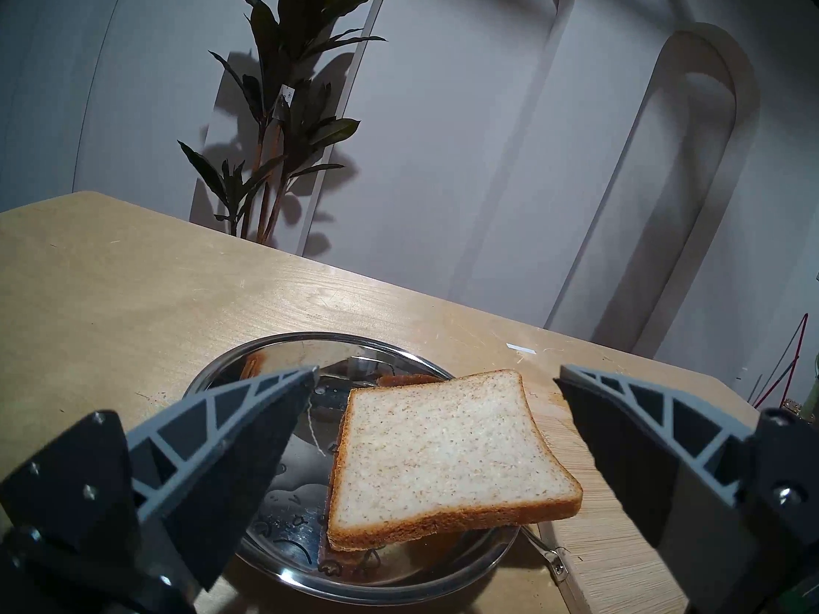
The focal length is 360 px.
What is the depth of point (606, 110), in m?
1.604
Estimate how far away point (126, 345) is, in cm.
22.6
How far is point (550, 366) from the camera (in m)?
0.468
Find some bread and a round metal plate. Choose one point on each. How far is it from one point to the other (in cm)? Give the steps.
Bread: pixel (449, 456), depth: about 20.3 cm
Round metal plate: pixel (294, 556), depth: about 14.8 cm
Difference in the image plane: about 7.8 cm
Depth difference = 20.3 - 14.8 = 5.5 cm
Straight-line distance = sqrt(difference in the image plane^2 + depth difference^2) = sqrt(7.8^2 + 5.5^2) = 9.5 cm
